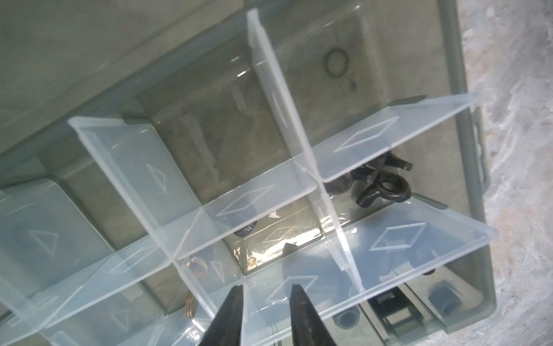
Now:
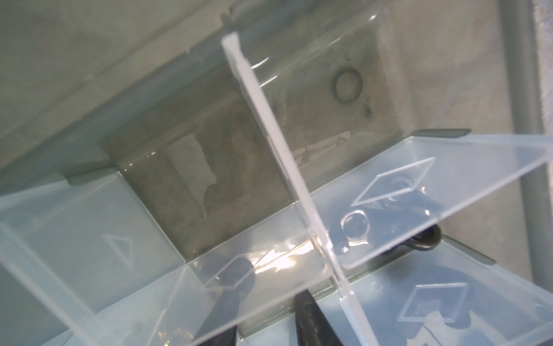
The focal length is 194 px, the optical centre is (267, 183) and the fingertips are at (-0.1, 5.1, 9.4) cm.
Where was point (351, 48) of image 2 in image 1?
[340, 32]
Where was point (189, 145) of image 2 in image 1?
[208, 106]
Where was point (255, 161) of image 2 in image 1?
[260, 122]
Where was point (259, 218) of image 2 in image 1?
[260, 171]
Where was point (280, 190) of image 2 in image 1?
[279, 148]
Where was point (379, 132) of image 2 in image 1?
[362, 102]
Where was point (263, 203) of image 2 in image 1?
[265, 159]
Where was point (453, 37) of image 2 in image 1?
[423, 27]
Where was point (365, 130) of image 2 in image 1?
[350, 100]
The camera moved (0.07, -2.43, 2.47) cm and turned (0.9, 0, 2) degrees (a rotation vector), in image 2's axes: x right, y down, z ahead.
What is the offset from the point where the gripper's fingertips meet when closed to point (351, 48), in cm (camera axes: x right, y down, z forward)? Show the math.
In image 1: (340, 32)
Lens distortion: small
Without the rotation = (340, 32) rotated by (-0.9, 0, -2) degrees = (334, 34)
Parallax in x = 334 - 351 = -17 px
Pixels from centre = 334 - 267 = 67 px
Depth = (focal length * move right - pixels from centre * move ahead) / parallax = (194 * 0.07 - 67 * 2.47) / (-17) = (13.58 - 165.49) / (-17) = -151.91 / (-17) = 8.9 cm
Right of the camera ~ 3.9 cm
Down from the camera ~ -5.8 cm
From the fingertips = (right, down, depth) - fingertips = (3.9, -5.8, 8.9) - (-0.1, 5.1, 9.4) = (4.0, -10.9, -0.5) cm
If I closed now, would that point be between the fingertips? no
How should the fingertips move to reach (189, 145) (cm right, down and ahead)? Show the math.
In image 1: (208, 106)
Lens distortion: small, but non-square pixels can throw off triangulation
Depth ~ 9.9 cm
Right of the camera = (x - centre x) * depth / focal length = (189 - 267) * 9.9 / 194 = -4.0 cm
Down from the camera = (y - centre y) * depth / focal length = (145 - 183) * 9.9 / 194 = -1.9 cm
From the fingertips = (right, down, depth) - fingertips = (-4.0, -1.9, 9.9) - (-0.1, 5.1, 9.4) = (-3.9, -7.0, 0.5) cm
If I closed now, would that point be between the fingertips? no
